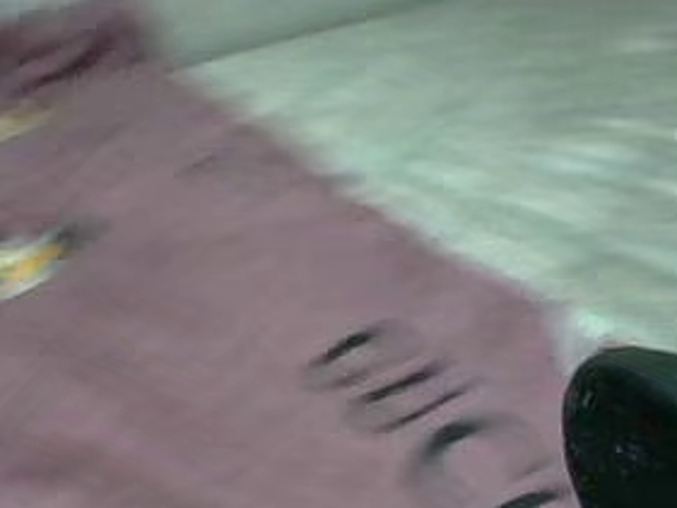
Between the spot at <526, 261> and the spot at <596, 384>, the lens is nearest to the spot at <596, 384>.
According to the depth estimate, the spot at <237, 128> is 877 millimeters from the camera.
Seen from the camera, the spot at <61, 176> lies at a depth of 843 millimeters.
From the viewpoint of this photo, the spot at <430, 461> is 354 millimeters away.
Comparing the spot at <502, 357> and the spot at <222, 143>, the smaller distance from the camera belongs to the spot at <502, 357>.
